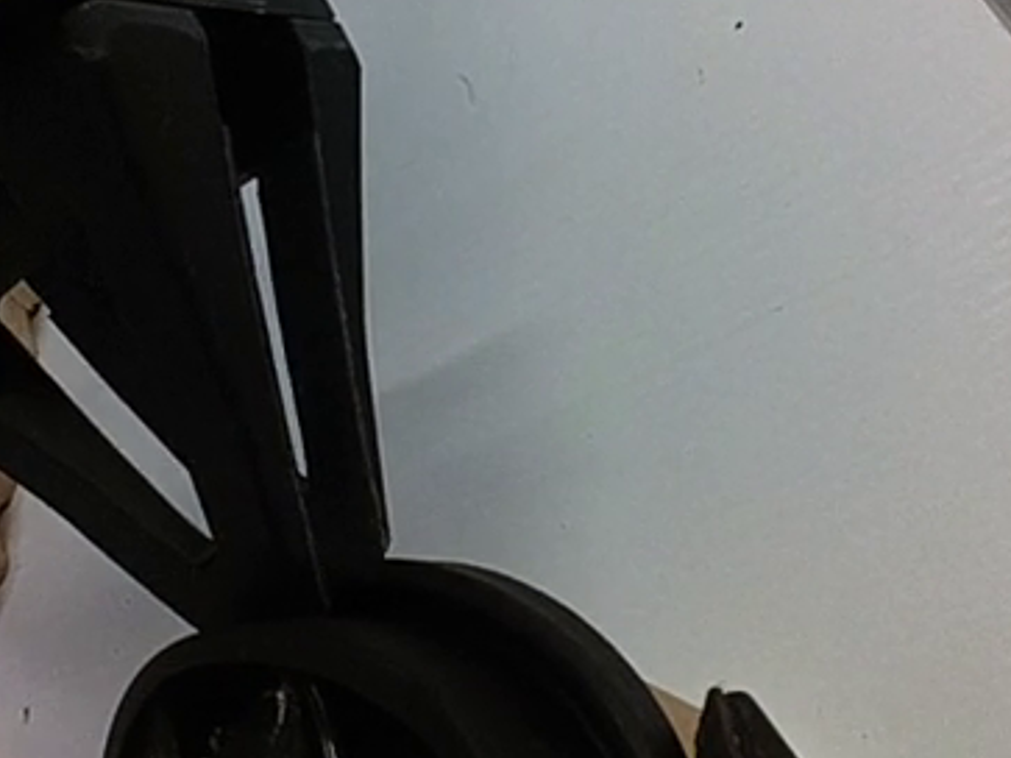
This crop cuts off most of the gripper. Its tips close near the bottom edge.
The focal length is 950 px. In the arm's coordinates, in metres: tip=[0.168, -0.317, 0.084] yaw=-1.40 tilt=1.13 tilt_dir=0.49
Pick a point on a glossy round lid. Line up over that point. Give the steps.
Glossy round lid: at (488, 692)
Going straight down, the gripper lands at: (511, 744)
Gap right in the image ≈ 0.003 m
Gap up in the image ≈ 0.005 m
Image right, in the arm's axes = (cos(yaw), sin(yaw)) = (cos(-1.40), sin(-1.40)) = (0.170, -0.985)
Image up, in the arm's axes = (-sin(yaw), cos(yaw)) = (0.985, 0.170)
Move = gap right · image right + gap up · image up = 0.003 · (0.170, -0.985) + 0.005 · (0.985, 0.170) = (0.005, -0.002) m
Target = tip + move = (0.168, -0.317) + (0.005, -0.002) = (0.173, -0.319) m
Length of the move = √(0.005² + (-0.002)²) = 0.005 m
Lined up before the move (within 0.02 m)? 0.005 < 0.02, so yes
